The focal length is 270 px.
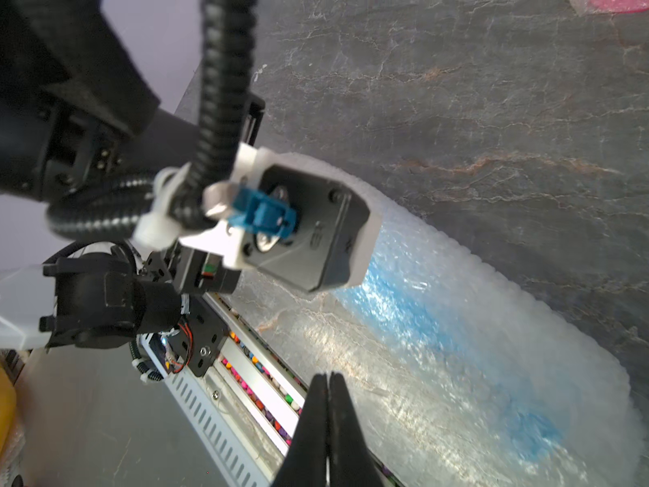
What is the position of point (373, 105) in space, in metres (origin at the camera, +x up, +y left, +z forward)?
(0.152, -0.058, 0.319)

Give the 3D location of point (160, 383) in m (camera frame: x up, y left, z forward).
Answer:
(-0.179, 0.225, 0.378)

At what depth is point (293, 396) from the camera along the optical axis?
0.30 metres

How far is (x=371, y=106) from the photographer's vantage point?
0.32 meters

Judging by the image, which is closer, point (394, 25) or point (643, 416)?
point (643, 416)

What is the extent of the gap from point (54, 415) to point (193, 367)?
1.059 ft

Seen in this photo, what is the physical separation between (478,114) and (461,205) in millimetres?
88

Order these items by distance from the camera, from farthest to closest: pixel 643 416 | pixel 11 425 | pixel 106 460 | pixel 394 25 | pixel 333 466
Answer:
1. pixel 11 425
2. pixel 106 460
3. pixel 394 25
4. pixel 643 416
5. pixel 333 466

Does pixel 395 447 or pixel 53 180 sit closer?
pixel 53 180

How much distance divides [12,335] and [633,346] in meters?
0.47

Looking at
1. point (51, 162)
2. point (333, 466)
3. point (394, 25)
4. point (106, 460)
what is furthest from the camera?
point (106, 460)

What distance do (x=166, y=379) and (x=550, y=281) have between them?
0.45 metres

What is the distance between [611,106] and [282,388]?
39.6cm

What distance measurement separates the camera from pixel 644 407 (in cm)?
18.8

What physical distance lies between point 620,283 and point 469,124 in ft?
0.56

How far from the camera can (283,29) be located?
0.41 m

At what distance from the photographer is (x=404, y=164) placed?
0.29m

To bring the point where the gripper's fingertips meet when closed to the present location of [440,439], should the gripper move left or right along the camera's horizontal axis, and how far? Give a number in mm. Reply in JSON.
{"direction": "right", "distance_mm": 97}

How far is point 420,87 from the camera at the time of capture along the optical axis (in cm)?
29.9

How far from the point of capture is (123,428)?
0.39 m

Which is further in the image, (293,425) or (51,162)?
(293,425)

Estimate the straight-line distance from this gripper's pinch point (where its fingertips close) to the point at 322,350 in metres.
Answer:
0.20

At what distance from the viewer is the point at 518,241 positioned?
9.28 inches

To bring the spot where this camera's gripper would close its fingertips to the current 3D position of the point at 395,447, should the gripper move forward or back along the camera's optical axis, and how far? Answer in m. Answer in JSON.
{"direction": "forward", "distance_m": 0.150}

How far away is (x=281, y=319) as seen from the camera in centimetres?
31.9

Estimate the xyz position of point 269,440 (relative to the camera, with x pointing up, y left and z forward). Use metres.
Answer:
(-0.199, 0.060, 0.301)

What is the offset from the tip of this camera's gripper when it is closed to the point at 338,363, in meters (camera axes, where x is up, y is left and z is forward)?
(-0.065, -0.014, 0.185)
